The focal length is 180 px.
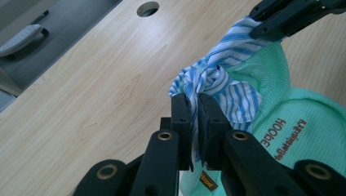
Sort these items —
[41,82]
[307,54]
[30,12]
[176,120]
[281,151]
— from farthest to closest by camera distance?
1. [30,12]
2. [41,82]
3. [307,54]
4. [281,151]
5. [176,120]

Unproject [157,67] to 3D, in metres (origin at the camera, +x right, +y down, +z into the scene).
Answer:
(-0.026, -0.049, 0.285)

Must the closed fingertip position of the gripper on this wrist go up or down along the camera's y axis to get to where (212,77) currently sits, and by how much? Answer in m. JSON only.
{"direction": "up", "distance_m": 0.020}

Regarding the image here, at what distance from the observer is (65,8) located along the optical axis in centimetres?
153.2

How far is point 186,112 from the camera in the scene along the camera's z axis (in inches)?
3.32

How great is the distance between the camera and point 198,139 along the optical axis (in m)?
0.09

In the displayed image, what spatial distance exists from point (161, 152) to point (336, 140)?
8.16 inches

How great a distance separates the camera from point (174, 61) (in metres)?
0.28

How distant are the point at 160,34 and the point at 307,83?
23.5 centimetres

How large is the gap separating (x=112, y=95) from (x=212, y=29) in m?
0.20

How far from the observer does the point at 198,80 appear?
101 millimetres

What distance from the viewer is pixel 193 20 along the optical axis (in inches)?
12.53

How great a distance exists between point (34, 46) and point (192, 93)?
172.0 cm

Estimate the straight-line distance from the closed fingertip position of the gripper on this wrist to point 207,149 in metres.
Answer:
0.04

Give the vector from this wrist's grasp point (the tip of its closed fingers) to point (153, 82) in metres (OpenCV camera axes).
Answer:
(-0.039, -0.032, 0.160)

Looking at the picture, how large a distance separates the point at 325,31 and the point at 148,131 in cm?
28.1

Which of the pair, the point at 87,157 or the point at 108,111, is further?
the point at 108,111

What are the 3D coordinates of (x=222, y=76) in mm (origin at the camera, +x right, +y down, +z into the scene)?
(31, -13, 109)

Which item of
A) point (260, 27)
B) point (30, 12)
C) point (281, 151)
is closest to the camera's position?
point (260, 27)

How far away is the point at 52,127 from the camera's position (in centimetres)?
27.8

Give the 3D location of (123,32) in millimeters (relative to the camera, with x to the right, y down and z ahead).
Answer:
(-97, -130, 347)

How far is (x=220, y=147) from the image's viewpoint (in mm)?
76

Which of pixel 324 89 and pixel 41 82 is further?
pixel 41 82

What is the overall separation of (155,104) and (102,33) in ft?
0.70

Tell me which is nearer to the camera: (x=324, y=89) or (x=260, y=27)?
(x=260, y=27)

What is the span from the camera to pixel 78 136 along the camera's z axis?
0.26 metres

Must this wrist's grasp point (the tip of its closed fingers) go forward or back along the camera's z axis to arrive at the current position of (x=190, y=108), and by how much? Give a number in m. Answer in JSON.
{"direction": "back", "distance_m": 0.018}
